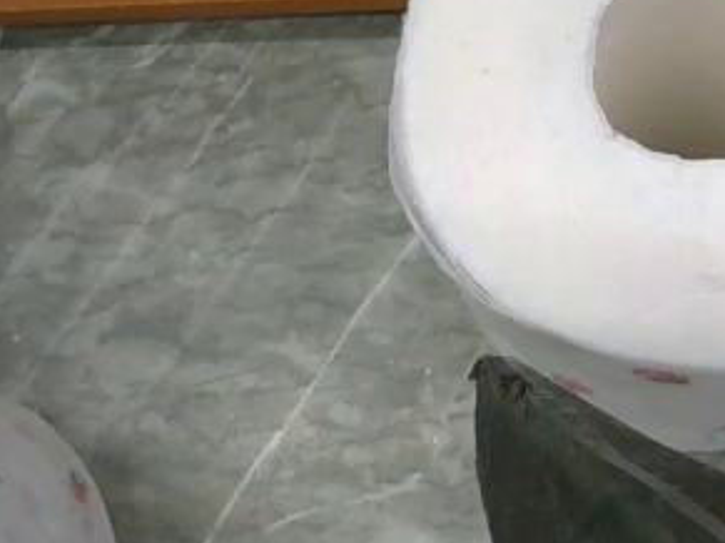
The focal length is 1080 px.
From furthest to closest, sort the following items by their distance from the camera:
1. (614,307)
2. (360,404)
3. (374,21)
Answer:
(374,21) → (360,404) → (614,307)

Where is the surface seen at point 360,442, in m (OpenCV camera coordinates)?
(-0.002, 0.047, 0.303)

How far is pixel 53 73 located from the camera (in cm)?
35.6

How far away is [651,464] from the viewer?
10.7cm

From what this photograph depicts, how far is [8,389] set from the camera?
33.0 cm

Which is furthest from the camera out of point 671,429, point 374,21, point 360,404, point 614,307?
point 374,21

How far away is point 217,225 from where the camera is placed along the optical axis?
1.078 feet

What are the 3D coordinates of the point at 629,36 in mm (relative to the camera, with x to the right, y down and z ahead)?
(47, -43, 204)

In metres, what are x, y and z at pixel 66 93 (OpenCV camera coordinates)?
(-0.100, -0.060, 0.353)

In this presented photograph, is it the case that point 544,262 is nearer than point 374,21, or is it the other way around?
point 544,262

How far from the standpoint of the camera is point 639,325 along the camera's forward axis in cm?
18.2

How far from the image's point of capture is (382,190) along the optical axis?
320 mm

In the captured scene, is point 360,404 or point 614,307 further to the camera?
point 360,404

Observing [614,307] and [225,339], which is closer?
[614,307]

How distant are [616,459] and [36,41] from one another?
30.5 centimetres

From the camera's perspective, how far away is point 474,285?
189 millimetres

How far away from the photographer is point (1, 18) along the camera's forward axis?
34.3 centimetres

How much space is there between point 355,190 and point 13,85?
0.423ft

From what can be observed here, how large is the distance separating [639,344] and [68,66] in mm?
240

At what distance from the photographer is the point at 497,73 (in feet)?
0.644

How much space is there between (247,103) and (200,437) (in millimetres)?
104

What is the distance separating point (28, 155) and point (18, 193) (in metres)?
0.013

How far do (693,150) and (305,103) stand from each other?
0.135m
